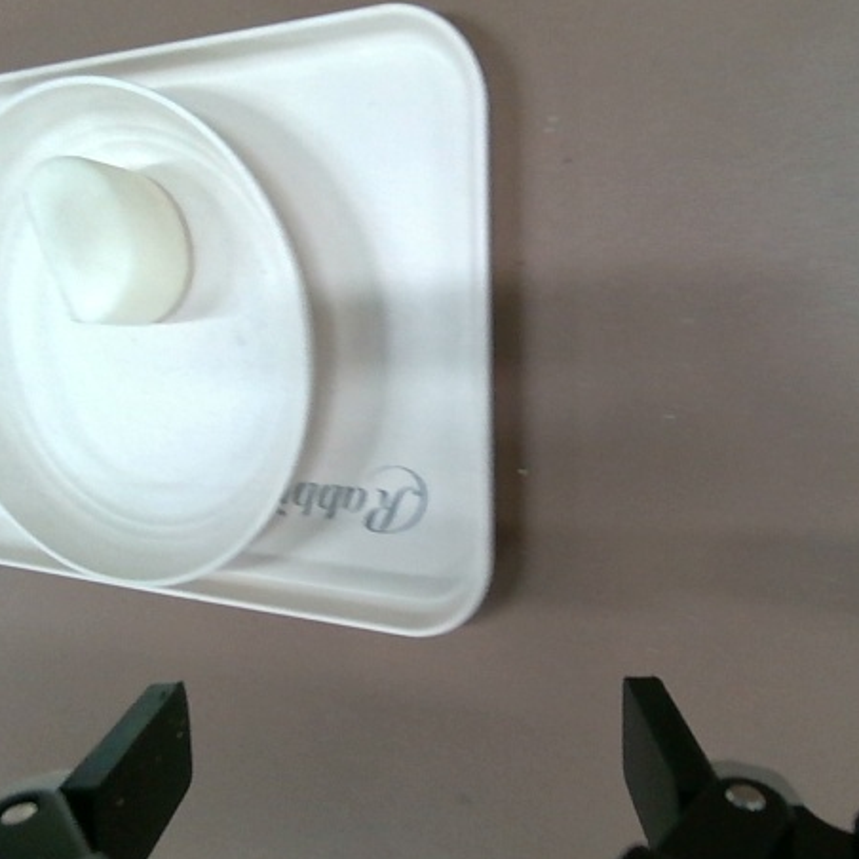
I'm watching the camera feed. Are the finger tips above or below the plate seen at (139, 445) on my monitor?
below

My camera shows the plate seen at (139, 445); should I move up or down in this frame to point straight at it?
up

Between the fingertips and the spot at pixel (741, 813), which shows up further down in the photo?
the spot at pixel (741, 813)

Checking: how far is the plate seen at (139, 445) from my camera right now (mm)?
325 mm

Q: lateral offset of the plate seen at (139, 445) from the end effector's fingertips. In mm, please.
left: 127 mm

